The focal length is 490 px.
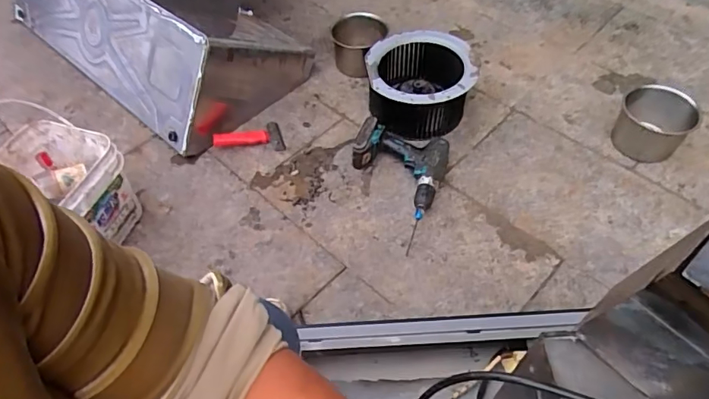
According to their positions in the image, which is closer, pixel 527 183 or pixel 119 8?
pixel 527 183

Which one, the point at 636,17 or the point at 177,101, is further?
the point at 636,17

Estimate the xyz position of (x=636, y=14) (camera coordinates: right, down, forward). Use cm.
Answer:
(88.0, -57.9, 151.6)

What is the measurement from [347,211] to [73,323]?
0.799m

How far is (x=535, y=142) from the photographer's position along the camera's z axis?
1.147 m

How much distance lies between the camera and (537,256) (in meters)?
0.965

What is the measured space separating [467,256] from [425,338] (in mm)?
234

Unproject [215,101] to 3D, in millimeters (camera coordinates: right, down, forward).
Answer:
(-356, -251, 1241)

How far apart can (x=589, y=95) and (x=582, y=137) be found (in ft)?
0.539

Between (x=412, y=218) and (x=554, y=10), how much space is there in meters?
0.950

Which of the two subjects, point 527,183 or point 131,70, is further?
point 131,70

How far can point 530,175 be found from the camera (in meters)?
1.093

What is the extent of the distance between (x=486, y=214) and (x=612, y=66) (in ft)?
2.186

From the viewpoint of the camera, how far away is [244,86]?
132.2cm

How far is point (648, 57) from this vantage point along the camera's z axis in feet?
4.509

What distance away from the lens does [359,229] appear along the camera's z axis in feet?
3.296

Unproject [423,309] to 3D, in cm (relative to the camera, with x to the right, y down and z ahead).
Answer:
(12.9, 20.4, 90.2)

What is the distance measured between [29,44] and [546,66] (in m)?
1.572

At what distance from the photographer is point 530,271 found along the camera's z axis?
0.945 meters

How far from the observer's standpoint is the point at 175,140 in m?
1.142

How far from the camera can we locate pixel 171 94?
112.3cm

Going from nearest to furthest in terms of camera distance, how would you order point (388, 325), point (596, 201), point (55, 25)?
point (388, 325) < point (596, 201) < point (55, 25)

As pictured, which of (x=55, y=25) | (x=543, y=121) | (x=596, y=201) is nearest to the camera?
(x=596, y=201)
